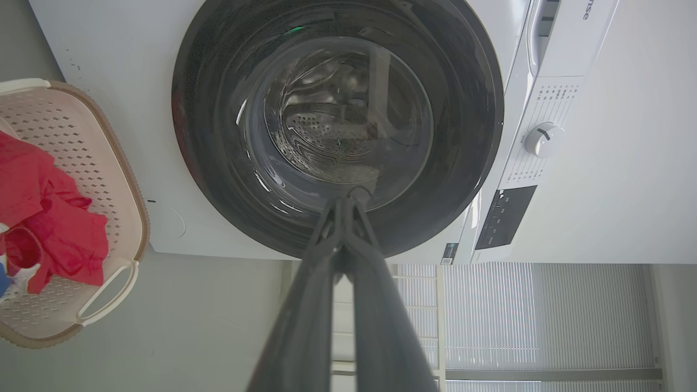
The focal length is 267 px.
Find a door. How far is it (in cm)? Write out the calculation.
Location: (217, 164)
Edge pixels: (175, 128), (501, 128)
Size in pixels = 501 - 175 = 326 px
Physical size ~ 49.6 cm
Depth = focal length * physical size / size in pixels = 267 * 49.6 / 326 = 40.6 cm
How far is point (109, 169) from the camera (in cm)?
41.3
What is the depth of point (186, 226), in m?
0.583
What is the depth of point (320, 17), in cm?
34.3
